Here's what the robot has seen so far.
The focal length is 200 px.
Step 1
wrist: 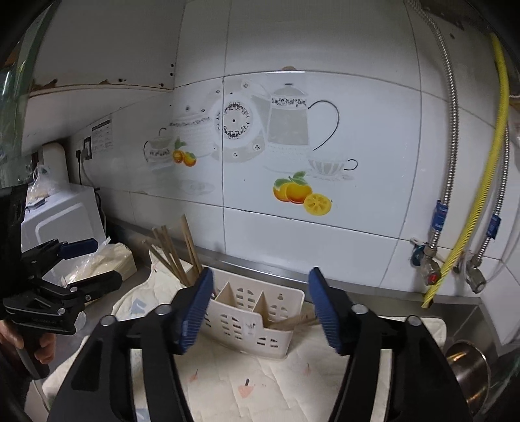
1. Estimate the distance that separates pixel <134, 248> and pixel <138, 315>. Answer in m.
0.245 meters
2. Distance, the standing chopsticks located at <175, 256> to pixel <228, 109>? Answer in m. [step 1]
0.260 meters
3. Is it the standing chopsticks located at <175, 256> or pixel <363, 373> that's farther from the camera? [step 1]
the standing chopsticks located at <175, 256>
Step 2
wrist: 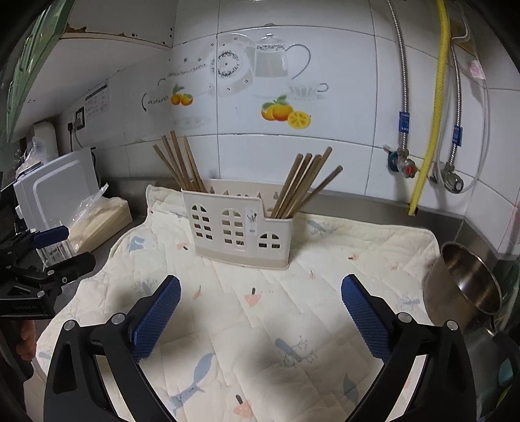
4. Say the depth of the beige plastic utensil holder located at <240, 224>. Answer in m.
0.327 meters
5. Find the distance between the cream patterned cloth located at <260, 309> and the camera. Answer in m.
0.286 meters
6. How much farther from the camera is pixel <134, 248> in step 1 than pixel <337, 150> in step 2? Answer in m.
0.171 meters
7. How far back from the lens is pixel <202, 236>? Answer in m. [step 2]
0.368 meters
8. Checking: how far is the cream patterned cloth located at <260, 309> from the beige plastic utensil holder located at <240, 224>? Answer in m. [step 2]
0.139 meters
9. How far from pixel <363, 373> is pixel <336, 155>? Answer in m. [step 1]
0.289 meters
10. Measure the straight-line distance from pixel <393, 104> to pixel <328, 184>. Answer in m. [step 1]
0.173 meters
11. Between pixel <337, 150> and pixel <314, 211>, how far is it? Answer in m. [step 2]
0.139 meters
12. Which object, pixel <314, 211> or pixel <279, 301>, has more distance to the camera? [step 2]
pixel <314, 211>
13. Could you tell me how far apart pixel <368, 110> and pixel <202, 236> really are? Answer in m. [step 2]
0.408 meters
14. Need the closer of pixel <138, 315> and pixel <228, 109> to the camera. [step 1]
pixel <228, 109>
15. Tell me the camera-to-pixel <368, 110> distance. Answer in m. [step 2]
0.305 meters
